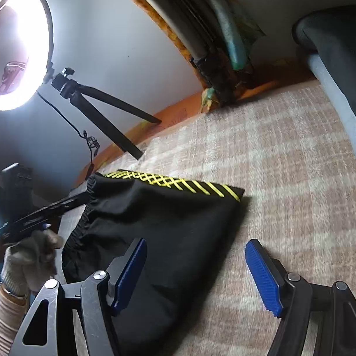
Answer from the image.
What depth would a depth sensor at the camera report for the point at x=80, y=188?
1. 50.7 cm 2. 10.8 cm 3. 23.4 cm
1
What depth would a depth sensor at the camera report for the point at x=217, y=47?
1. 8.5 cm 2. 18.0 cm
2
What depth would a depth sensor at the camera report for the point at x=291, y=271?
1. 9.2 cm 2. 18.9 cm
1
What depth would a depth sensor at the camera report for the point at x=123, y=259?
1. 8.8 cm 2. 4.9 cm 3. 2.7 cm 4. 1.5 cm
1
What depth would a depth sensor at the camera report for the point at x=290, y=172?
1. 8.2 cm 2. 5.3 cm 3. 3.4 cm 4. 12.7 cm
4
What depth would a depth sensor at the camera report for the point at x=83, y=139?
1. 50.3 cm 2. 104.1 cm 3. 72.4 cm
1
